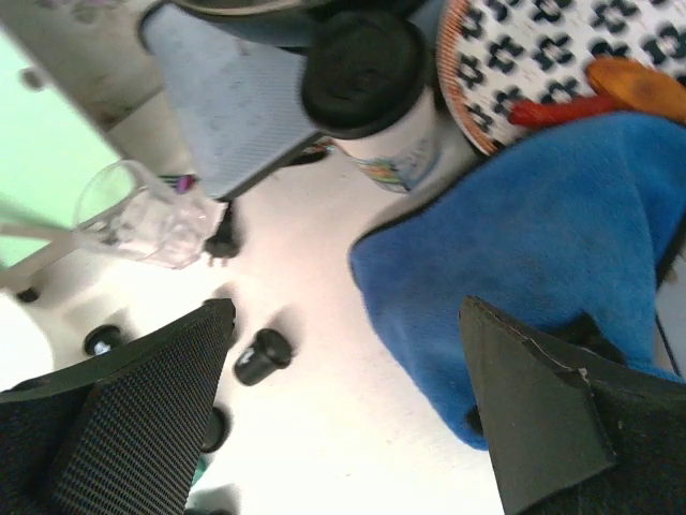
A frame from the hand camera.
the black plug near <222, 247> side relative to gripper (left/right): left
TCP to the black plug near <222, 247> along tool axis (centimeters): 16.7
